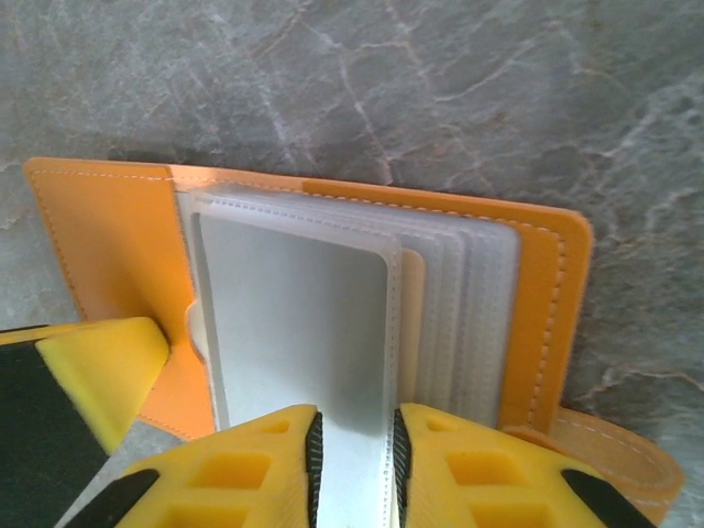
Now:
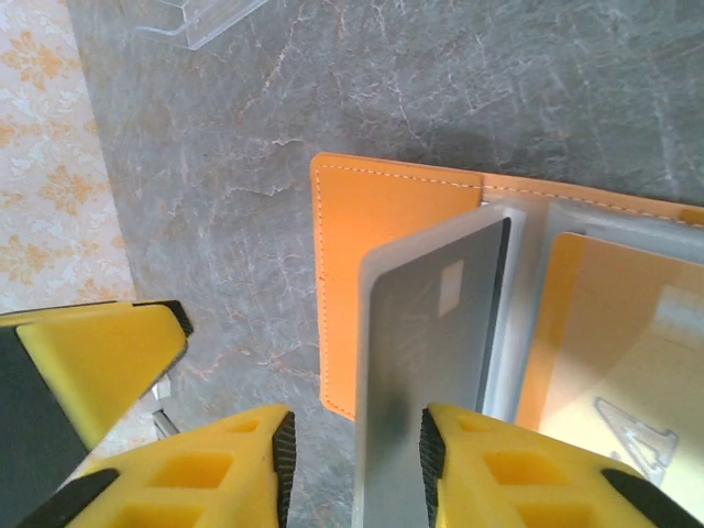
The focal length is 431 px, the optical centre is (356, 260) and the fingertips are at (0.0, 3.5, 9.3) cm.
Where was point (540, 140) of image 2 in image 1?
[201, 136]
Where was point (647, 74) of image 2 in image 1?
[251, 69]
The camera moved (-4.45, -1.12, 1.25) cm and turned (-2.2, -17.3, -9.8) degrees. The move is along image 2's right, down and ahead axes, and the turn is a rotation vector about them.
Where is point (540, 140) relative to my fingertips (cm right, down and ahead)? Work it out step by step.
Match in image 1: (201, 136)
Lens distortion: small
With the camera's turn undone = (201, 136) rotated by (2.2, 17.3, 9.8) degrees = (359, 112)
Parallax in x = 359 - 540 = -181 px
Pixels from centre = 359 - 356 = 3 px
Depth = (focal length × move right - pixels from centre × move ahead) / parallax = (431 × (-4.45) - 3 × 1.25) / (-181) = (-1917.95 - 3.75) / (-181) = -1921.7 / (-181) = 10.6 cm
Right of the camera = (x - centre x) × depth / focal length = (540 - 356) × 10.6 / 431 = 4.5 cm
Down from the camera = (y - centre y) × depth / focal length = (140 - 260) × 10.6 / 431 = -3.0 cm
Offset = (right, down, depth) - fingertips = (4.5, -3.0, 10.6) - (0.0, 3.5, 9.3) = (4.5, -6.5, 1.3) cm
Would closing now pinch that exact spot? no
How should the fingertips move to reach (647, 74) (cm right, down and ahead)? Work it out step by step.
Match in image 1: (251, 69)
Lens distortion: small
With the camera's turn undone = (251, 69) rotated by (2.2, 17.3, 9.8) degrees = (417, 48)
Parallax in x = 417 - 647 = -230 px
Pixels from centre = 417 - 356 = 61 px
Depth = (focal length × move right - pixels from centre × move ahead) / parallax = (431 × (-4.45) - 61 × 1.25) / (-230) = (-1917.95 - 76.25) / (-230) = -1994.2 / (-230) = 8.7 cm
Right of the camera = (x - centre x) × depth / focal length = (647 - 356) × 8.7 / 431 = 5.9 cm
Down from the camera = (y - centre y) × depth / focal length = (74 - 260) × 8.7 / 431 = -3.8 cm
Offset = (right, down, depth) - fingertips = (5.9, -3.8, 8.7) - (0.0, 3.5, 9.3) = (5.9, -7.3, -0.6) cm
Would closing now pinch that exact spot? no
